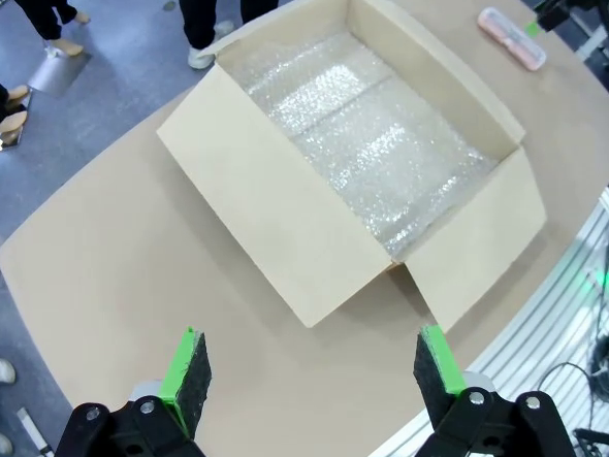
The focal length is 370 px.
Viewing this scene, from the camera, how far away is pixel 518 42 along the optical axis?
0.62 m

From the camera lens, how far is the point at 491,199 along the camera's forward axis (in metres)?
0.43

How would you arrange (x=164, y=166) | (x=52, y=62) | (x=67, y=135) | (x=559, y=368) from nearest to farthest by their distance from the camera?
(x=164, y=166)
(x=559, y=368)
(x=67, y=135)
(x=52, y=62)

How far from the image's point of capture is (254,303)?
0.48 meters

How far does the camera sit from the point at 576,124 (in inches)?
23.18

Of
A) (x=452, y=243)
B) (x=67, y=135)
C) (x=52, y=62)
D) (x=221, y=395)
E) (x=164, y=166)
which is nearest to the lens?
(x=452, y=243)

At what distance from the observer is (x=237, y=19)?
5.410ft

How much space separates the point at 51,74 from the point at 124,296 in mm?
1854

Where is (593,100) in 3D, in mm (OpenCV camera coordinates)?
(634, -283, 611)

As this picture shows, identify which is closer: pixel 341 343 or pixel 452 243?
pixel 452 243

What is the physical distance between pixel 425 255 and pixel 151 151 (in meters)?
0.41

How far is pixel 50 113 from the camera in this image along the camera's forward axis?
5.055ft

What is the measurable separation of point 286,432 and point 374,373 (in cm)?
14.1

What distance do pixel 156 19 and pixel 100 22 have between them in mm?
369

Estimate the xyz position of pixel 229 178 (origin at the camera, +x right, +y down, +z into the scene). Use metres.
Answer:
(-0.092, -0.061, 0.453)

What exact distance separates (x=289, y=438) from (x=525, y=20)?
94.1 cm

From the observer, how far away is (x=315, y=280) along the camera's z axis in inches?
16.83

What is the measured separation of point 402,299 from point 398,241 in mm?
79

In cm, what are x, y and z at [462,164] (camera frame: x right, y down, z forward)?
(24.3, -9.8, 53.4)

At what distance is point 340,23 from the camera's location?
0.57 m

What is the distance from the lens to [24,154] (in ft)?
4.88

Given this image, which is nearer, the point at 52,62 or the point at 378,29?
the point at 378,29

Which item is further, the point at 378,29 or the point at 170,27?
the point at 170,27
